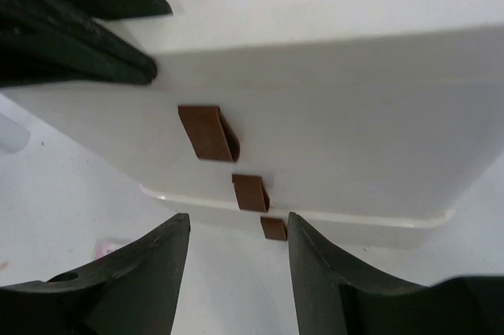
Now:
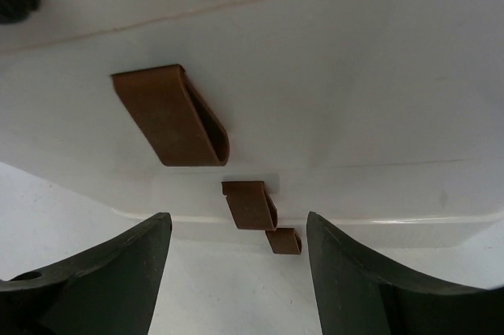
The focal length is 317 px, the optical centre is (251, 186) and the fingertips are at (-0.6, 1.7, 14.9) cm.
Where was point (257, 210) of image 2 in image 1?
[255, 197]
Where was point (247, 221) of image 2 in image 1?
[247, 204]
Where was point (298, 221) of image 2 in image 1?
[286, 212]
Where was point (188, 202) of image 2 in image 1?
[203, 186]
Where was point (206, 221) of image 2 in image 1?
[214, 203]
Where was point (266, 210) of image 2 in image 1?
[261, 199]
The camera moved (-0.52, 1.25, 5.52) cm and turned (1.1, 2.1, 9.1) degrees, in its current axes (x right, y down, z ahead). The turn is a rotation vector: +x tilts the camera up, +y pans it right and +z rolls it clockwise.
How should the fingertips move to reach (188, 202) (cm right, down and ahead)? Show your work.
Match in image 1: (203, 186)
Lens distortion: small
Corrected for the turn = (203, 186) rotated by (-1.1, -2.1, -9.1) degrees = (192, 201)
Parallax in x = 192 - 188 = 4 px, too small to triangulate
Estimated depth ≈ 19.0 cm
Right of the camera = (x - centre x) · depth / focal length = (188 - 251) · 19.0 / 317 = -3.8 cm
Down from the camera = (y - centre y) · depth / focal length = (202 - 186) · 19.0 / 317 = 1.0 cm
Offset = (right, down, depth) - fingertips = (-3.8, 1.0, 19.0) - (-0.6, 1.7, 14.9) = (-3.2, -0.7, 4.1) cm
Between the fingers? no
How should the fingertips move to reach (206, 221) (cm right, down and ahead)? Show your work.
Match in image 1: (214, 203)
Lens distortion: small
Corrected for the turn = (214, 203) rotated by (-1.1, -2.1, -9.1) degrees = (206, 216)
Parallax in y = 216 - 221 = -5 px, too small to triangulate
Estimated depth ≈ 22.5 cm
Right of the camera = (x - centre x) · depth / focal length = (206 - 251) · 22.5 / 317 = -3.2 cm
Down from the camera = (y - centre y) · depth / focal length = (221 - 186) · 22.5 / 317 = 2.5 cm
Offset = (right, down, depth) - fingertips = (-3.2, 2.5, 22.5) - (-0.6, 1.7, 14.9) = (-2.6, 0.8, 7.6) cm
Between the fingers? no
